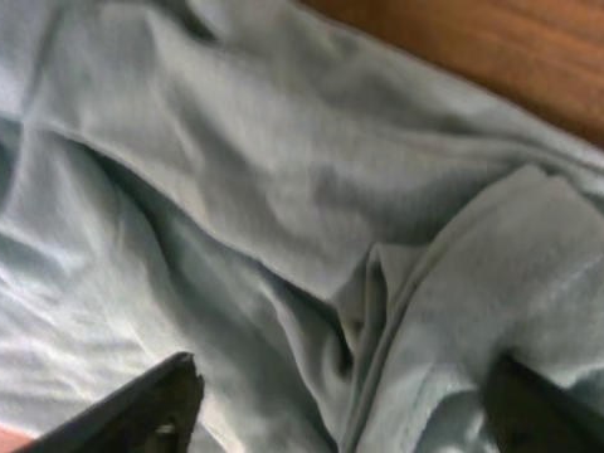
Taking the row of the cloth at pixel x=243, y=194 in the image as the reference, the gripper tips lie below it.
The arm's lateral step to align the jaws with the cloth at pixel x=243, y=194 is 2.3 centimetres to the left.
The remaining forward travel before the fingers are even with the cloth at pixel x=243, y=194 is 1.7 centimetres.
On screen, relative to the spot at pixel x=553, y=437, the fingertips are higher.
